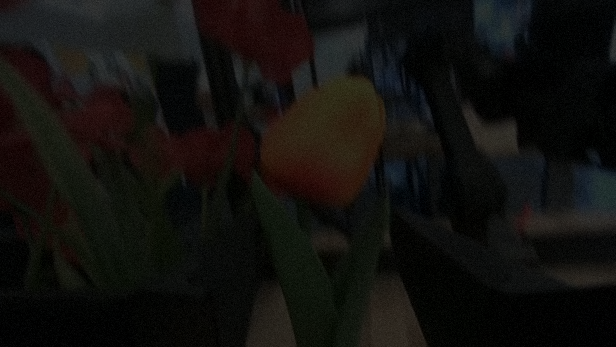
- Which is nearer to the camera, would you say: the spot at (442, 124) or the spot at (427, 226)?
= spot at (427, 226)
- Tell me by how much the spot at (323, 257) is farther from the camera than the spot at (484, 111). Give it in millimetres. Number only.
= 209
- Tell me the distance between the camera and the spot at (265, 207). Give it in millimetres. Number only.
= 102
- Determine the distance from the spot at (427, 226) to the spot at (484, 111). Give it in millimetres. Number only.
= 343
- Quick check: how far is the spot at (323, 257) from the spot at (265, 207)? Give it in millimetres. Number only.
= 500
